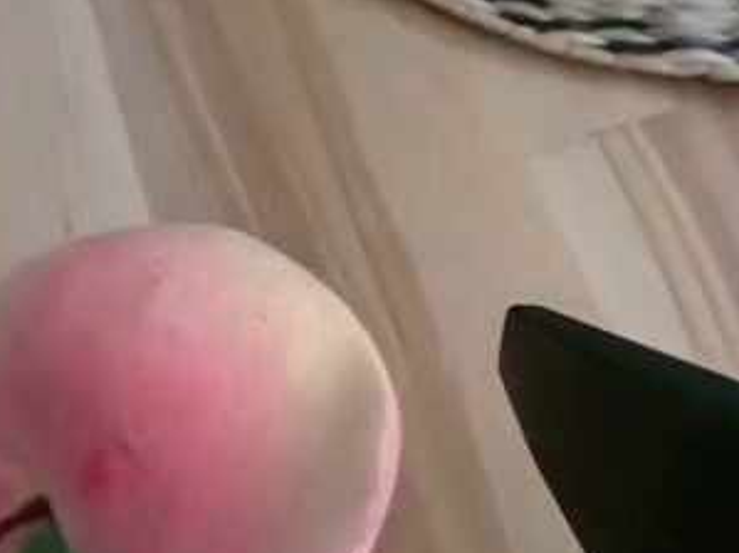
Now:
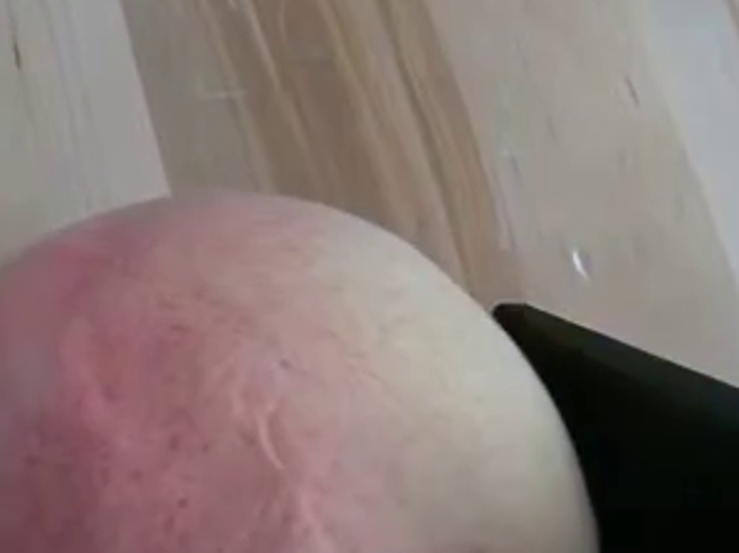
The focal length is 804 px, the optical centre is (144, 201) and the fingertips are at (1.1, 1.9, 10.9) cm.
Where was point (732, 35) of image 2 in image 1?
[618, 194]
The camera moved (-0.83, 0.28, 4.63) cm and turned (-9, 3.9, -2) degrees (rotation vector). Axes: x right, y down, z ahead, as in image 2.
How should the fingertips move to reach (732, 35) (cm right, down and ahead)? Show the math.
In image 1: (618, 194)
Lens distortion: small
Without the rotation = (618, 194) rotated by (9, -3.9, 2) degrees = (554, 84)
Parallax in x = 554 − 732 = -178 px
Pixels from centre = 554 − 144 = 410 px
Depth = (focal length × move right − pixels from centre × move ahead) / parallax = (804 × (-0.83) − 410 × 4.63) / (-178) = (-667.32 − 1898.3) / (-178) = -2565.62 / (-178) = 14.4 cm
Right of the camera ≈ 10.7 cm
Down from the camera ≈ -3.0 cm
From the fingertips = (right, down, depth) − fingertips = (10.7, -3.0, 14.4) − (1.1, 1.9, 10.9) = (9.6, -4.9, 3.5) cm
Between the fingers? no
